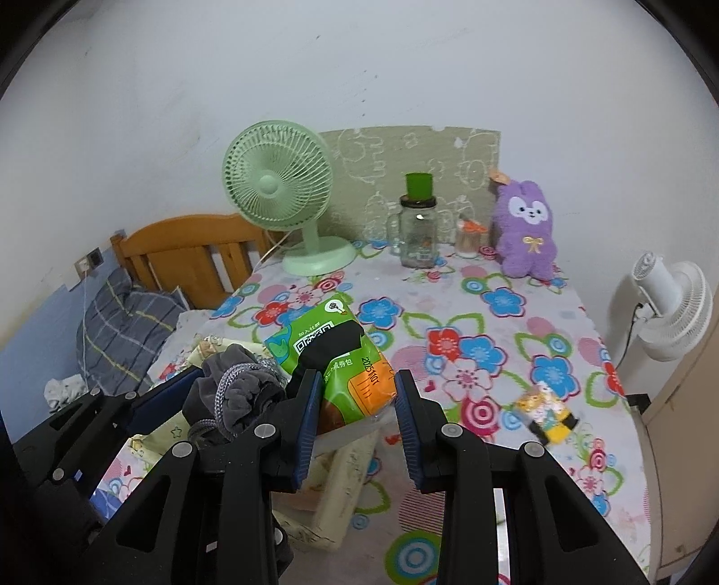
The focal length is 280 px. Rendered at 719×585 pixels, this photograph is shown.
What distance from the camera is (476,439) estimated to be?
71 mm

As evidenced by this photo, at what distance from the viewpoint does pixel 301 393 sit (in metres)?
0.100

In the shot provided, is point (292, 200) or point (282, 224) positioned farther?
point (282, 224)

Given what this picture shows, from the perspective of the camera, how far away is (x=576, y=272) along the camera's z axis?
575 millimetres

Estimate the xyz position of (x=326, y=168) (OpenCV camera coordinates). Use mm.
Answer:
(-53, -234, 422)

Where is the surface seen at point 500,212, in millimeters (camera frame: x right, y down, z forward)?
(297, -200, 495)

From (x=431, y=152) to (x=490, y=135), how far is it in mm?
144

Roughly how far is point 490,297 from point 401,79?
0.492 metres

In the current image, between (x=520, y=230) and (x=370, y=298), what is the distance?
0.331 metres

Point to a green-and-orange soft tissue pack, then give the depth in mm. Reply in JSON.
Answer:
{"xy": [337, 360], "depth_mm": 123}

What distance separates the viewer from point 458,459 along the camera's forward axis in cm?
6.5

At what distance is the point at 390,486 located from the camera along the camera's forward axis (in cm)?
22.6

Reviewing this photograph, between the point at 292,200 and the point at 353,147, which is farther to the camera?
the point at 353,147

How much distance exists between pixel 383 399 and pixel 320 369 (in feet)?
0.102

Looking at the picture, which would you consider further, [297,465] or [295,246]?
[295,246]

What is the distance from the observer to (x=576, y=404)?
0.252m

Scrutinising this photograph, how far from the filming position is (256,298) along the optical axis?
0.526m

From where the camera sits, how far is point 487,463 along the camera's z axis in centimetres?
6.1
